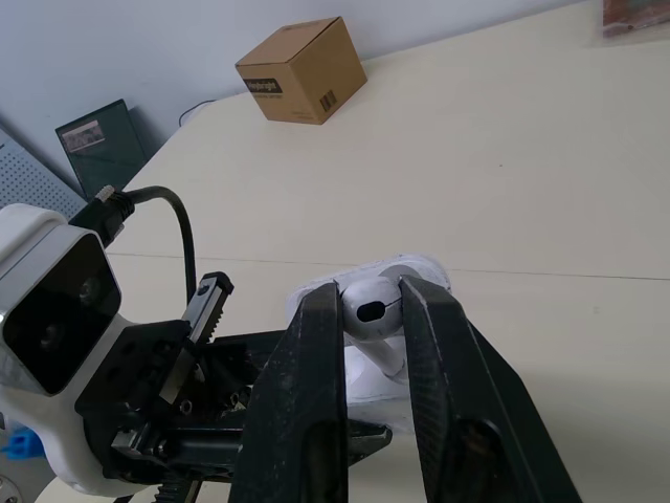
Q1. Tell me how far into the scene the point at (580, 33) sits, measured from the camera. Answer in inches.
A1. Maybe 17.6 in.

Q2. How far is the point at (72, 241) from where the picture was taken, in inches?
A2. I'd estimate 5.0 in.

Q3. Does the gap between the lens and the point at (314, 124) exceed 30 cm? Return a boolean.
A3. true

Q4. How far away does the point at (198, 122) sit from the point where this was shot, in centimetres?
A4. It's 81.1 cm away.

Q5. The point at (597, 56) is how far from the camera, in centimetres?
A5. I'd say 40.8 cm.

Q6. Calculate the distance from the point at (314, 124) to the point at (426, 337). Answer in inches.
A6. I get 21.6 in.

